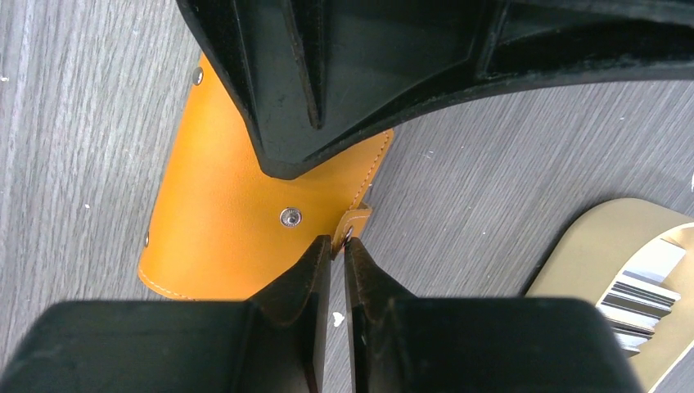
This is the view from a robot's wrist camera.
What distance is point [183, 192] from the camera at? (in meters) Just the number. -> 0.136
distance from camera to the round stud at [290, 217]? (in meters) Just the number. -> 0.145
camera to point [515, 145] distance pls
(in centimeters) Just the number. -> 18.3
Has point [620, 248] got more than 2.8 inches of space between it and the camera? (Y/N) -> Y
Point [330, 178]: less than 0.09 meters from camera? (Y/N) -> N
